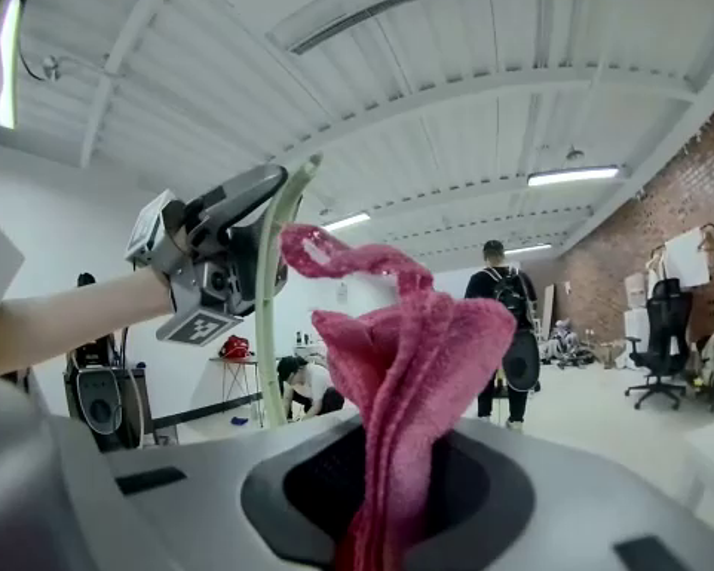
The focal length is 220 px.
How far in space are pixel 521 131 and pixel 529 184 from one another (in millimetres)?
629

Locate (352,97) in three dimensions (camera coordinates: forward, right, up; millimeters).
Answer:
(1638, -86, 1639)

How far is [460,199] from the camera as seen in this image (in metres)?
2.966

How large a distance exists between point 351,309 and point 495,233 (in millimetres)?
4018

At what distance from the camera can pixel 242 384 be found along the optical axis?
2942 mm

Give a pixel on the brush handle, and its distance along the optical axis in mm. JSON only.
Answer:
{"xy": [266, 298], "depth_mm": 190}

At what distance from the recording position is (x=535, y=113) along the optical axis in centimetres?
147.6

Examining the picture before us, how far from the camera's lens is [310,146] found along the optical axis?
2.092 m

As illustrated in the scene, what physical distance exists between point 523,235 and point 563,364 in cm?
329.2

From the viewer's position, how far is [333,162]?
8.206 ft

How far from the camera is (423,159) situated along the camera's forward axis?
2.436 metres

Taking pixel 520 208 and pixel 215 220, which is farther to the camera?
pixel 520 208

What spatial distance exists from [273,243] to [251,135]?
2.546 m

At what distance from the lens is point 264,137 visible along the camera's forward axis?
2.034 m

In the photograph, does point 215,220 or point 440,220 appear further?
point 440,220

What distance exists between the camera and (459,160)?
7.890 ft

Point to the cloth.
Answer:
(391, 380)

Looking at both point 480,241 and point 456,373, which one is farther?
point 480,241

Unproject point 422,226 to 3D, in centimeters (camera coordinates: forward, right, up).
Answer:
(435.5, 131.4, 123.0)
